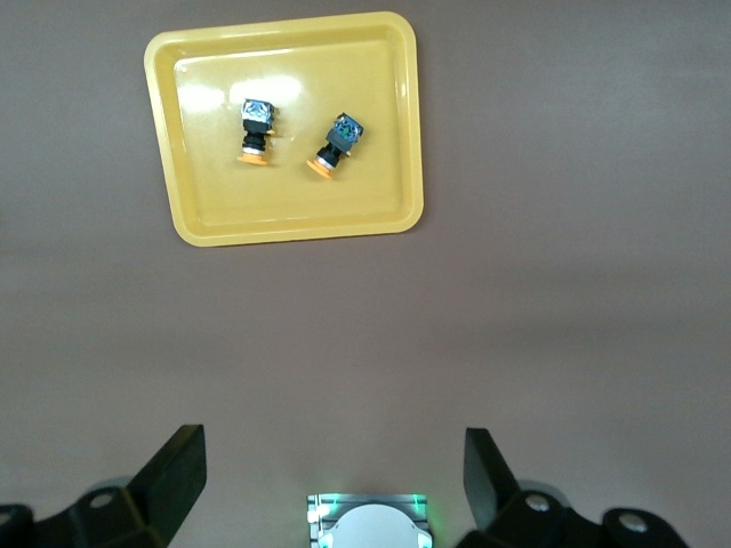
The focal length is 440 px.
the shallow yellow plastic tray @ <399, 126> depth from viewpoint: 22.7 inches
range to the surface at <366, 257>: 24.6 inches
Euclidean distance the surface at <527, 306> to the shallow yellow plastic tray @ <399, 126>: 12.3 inches
depth of the surface at <398, 201>: 23.8 inches
